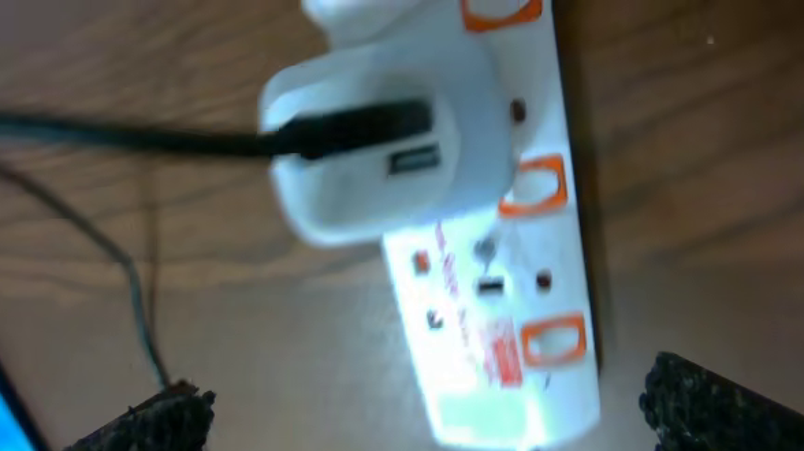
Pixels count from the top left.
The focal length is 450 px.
Is the socket at <499, 286> positioned to the left or right of the gripper in this frame? Tell me briefly.

The socket at <499, 286> is positioned to the gripper's right.

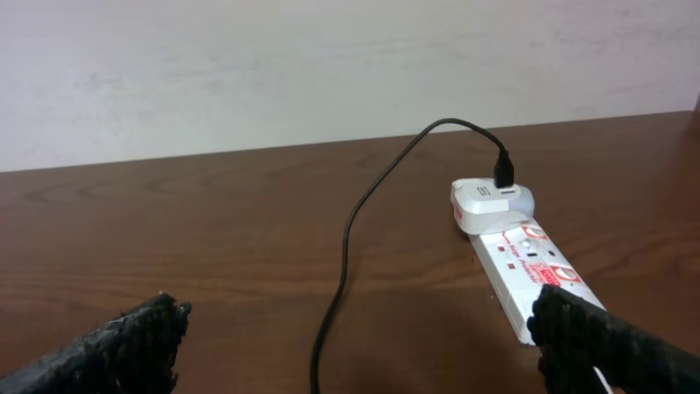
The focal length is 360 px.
Is the socket at <534, 263> positioned to the left or right of the gripper in this frame? Tell me briefly.

The socket at <534, 263> is positioned to the gripper's right.

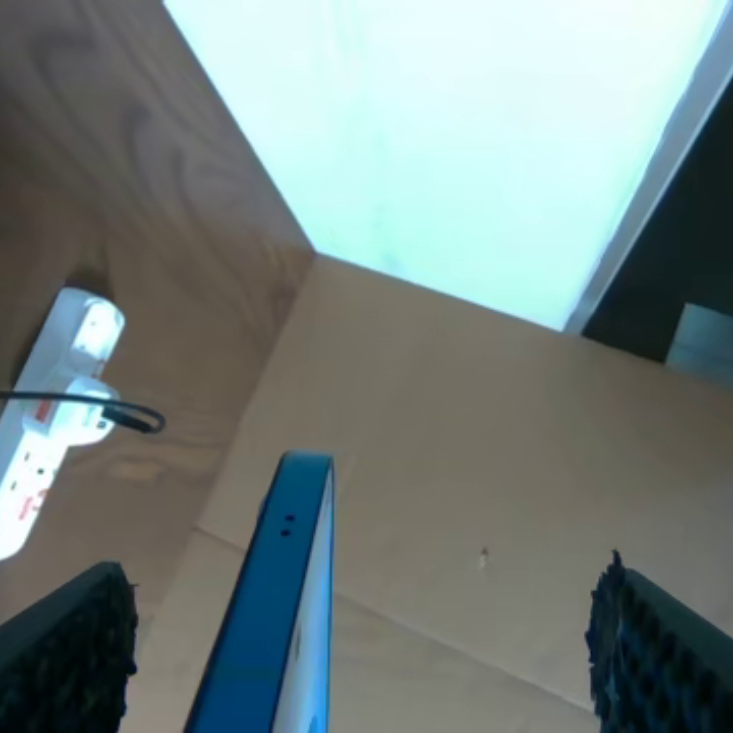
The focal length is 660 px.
Is the socket at <31, 426> positioned to the left or right of the gripper in this frame? Tell me briefly.

The socket at <31, 426> is positioned to the gripper's left.

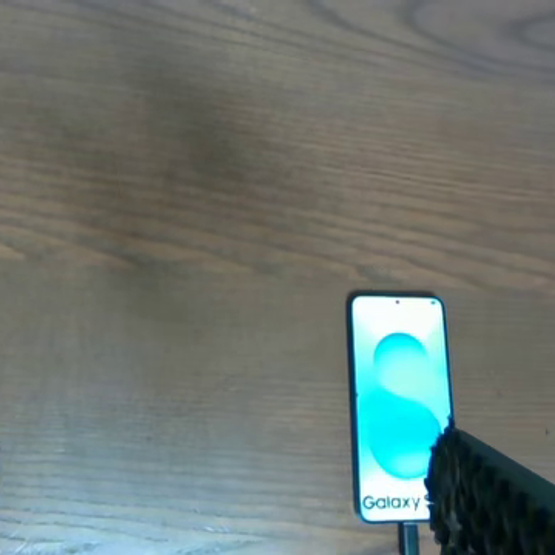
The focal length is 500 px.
Is the phone at <396, 409> positioned to the left or right of the gripper in this frame? Tell me briefly.

The phone at <396, 409> is positioned to the gripper's right.

